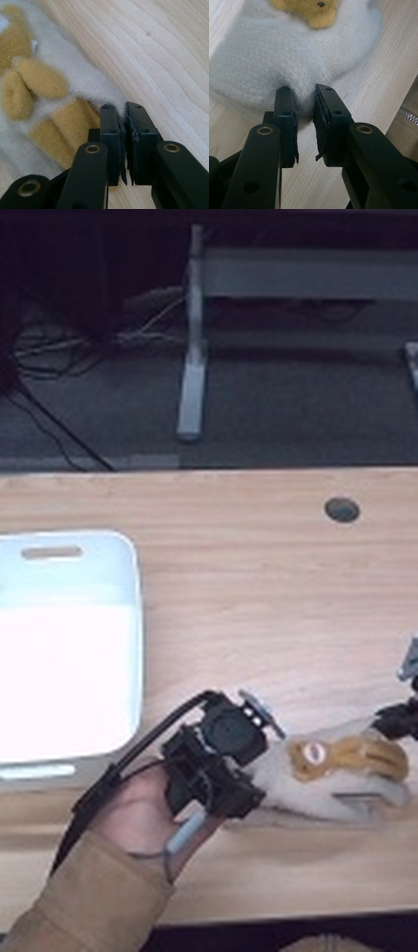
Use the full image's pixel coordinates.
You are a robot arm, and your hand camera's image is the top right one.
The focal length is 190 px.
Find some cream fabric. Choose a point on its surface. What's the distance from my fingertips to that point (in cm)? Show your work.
Where the fingertips would meet: pixel (307, 107), depth: about 11.2 cm
Cream fabric: pixel (289, 52), depth: about 11.3 cm
Forward = object depth - fingertip depth = 11.3 - 11.2 = 0.1 cm
Right of the fingertips: about -1.1 cm
Down from the fingertips: about -3.3 cm
Distance = sqrt(forward^2 + right^2 + down^2) = sqrt(0.1^2 + (-1.1)^2 + (-3.3)^2) = 3.5 cm
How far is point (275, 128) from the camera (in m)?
0.077
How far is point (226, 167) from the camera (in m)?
0.067
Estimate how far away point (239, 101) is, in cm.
12.7
